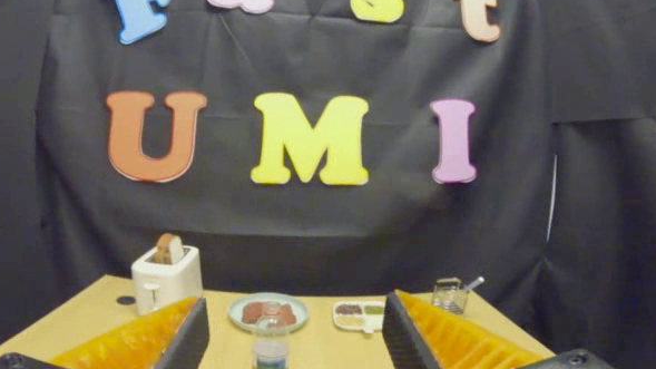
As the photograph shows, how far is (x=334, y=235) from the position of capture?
1.047m

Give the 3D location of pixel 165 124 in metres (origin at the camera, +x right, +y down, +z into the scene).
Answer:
(-0.473, -0.198, 0.977)

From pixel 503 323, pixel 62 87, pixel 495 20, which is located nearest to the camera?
pixel 503 323

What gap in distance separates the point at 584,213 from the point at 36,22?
191.0 cm

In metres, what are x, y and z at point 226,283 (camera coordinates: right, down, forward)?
(-0.291, 0.339, 1.011)

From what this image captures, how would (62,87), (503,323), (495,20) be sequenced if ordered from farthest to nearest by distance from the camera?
1. (495,20)
2. (62,87)
3. (503,323)

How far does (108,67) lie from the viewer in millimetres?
935

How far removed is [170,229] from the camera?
38.88 inches

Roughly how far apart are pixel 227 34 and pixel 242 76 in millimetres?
166

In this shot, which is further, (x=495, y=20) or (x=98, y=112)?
(x=495, y=20)

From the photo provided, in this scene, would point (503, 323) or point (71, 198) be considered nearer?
point (503, 323)

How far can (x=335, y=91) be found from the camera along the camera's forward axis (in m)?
1.042

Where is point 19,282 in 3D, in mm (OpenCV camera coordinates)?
(-911, 367, 767)

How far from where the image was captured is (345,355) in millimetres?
669

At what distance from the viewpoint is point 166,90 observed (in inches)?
38.27

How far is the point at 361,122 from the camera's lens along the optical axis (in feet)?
3.462

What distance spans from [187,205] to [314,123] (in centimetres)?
45.8

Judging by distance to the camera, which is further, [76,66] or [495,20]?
[495,20]

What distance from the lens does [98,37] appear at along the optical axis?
915 mm

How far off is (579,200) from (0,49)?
1877 millimetres

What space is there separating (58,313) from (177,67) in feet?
2.830

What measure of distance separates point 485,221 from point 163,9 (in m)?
1.307

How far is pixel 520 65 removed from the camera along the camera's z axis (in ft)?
3.663
